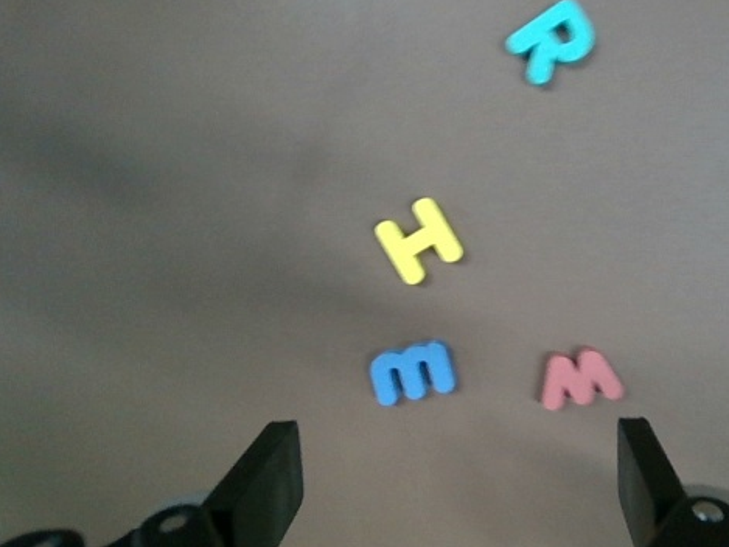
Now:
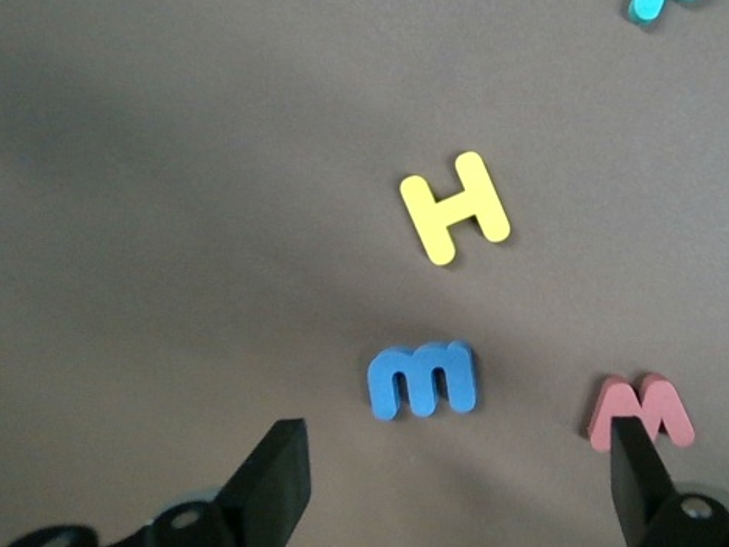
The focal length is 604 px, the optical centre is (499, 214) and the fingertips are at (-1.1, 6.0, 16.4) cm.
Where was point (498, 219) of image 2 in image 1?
[452, 246]
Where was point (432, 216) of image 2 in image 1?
[402, 249]
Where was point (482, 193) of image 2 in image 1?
[438, 227]
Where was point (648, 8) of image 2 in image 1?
[542, 74]
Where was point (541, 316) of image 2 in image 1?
[495, 314]
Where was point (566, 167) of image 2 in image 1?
[500, 200]
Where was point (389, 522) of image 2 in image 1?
[400, 485]
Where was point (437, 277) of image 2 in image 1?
[412, 293]
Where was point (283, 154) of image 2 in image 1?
[277, 206]
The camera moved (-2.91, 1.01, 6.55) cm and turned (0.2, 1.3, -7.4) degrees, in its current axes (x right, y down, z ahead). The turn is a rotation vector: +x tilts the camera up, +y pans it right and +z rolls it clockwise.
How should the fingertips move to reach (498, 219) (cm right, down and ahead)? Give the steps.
Same point in image 1: (452, 246)
Lens distortion: small
Corrected for the turn = (452, 246) rotated by (-0.2, -1.3, 7.4) degrees = (434, 241)
Shift in x = 434 − 498 = -64 px
Pixels from centre = 434 − 499 = -65 px
Depth = (focal length × move right − pixels from centre × move ahead) / shift = (604 × (-2.91) − (-65) × 6.55) / (-64) = (-1757.64 − (-425.75)) / (-64) = -1331.89 / (-64) = 20.8 cm
Right of the camera = (x − centre x) × depth / focal length = (498 − 499) × 20.8 / 604 = 0.0 cm
Down from the camera = (y − centre y) × depth / focal length = (219 − 214) × 20.8 / 604 = 0.2 cm
From the fingertips = (right, down, depth) − fingertips = (0.0, 0.2, 20.8) − (-1.1, 6.0, 16.4) = (1.1, -5.8, 4.4) cm
Is that point where the fingertips would close? no
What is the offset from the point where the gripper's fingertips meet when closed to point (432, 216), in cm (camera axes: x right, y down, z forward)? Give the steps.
Same point in image 1: (402, 249)
Lens distortion: small
Corrected for the turn = (402, 249) rotated by (-0.2, -1.3, 7.4) degrees = (384, 238)
Shift in x = 384 − 432 = -48 px
Pixels from centre = 384 − 499 = -115 px
Depth = (focal length × move right − pixels from centre × move ahead) / shift = (604 × (-2.91) − (-115) × 6.55) / (-48) = (-1757.64 − (-753.25)) / (-48) = -1004.39 / (-48) = 20.9 cm
Right of the camera = (x − centre x) × depth / focal length = (432 − 499) × 20.9 / 604 = -2.3 cm
Down from the camera = (y − centre y) × depth / focal length = (216 − 214) × 20.9 / 604 = 0.1 cm
From the fingertips = (right, down, depth) − fingertips = (-2.3, 0.1, 20.9) − (-1.1, 6.0, 16.4) = (-1.2, -5.9, 4.5) cm
Is that point where the fingertips would close? no
